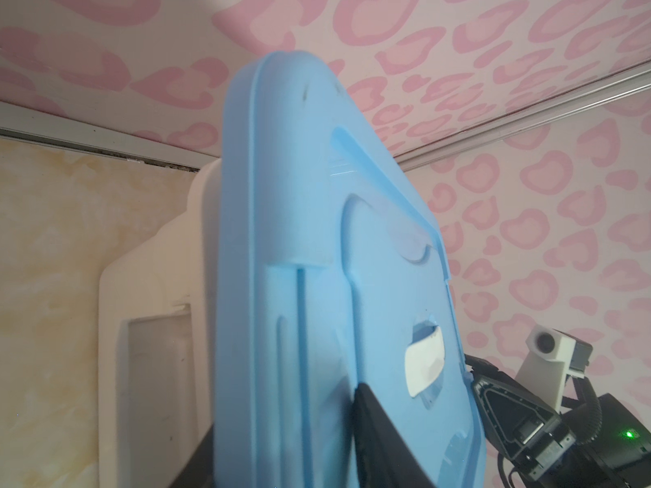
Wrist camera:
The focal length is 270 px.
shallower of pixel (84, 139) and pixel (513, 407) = Pixel (84, 139).
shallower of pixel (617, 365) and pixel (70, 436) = Pixel (70, 436).
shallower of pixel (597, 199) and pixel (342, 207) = Pixel (342, 207).
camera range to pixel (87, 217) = 21.2 centimeters.
